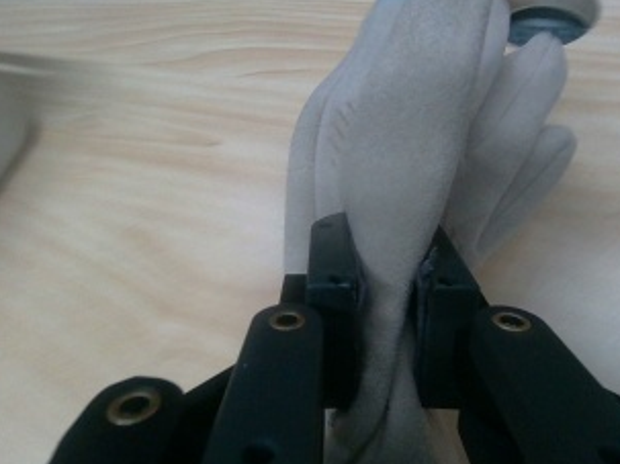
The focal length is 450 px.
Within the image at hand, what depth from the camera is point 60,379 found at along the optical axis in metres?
0.202

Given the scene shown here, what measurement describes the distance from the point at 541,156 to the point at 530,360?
7.4cm

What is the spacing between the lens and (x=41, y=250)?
0.794 feet

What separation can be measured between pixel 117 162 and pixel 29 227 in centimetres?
6.0

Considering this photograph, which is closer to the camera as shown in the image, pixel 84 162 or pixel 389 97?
pixel 389 97

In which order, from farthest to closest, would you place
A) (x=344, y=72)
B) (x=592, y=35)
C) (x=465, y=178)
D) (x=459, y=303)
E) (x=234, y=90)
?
1. (x=234, y=90)
2. (x=592, y=35)
3. (x=344, y=72)
4. (x=465, y=178)
5. (x=459, y=303)

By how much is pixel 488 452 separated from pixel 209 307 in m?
0.150

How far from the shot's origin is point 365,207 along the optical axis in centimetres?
9.5

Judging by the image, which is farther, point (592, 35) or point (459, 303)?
point (592, 35)

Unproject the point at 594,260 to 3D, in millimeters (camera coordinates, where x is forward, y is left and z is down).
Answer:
(156, -103, 10)

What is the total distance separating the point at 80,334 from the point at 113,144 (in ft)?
0.370

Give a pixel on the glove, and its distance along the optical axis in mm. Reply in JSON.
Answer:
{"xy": [408, 142], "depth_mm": 91}

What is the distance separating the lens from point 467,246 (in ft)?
0.393

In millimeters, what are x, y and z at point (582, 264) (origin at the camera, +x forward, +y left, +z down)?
(157, -99, 12)

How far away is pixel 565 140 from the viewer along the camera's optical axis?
12.0 centimetres

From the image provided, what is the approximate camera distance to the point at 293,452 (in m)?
0.048

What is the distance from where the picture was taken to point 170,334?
0.196m

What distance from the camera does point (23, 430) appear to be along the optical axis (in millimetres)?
196
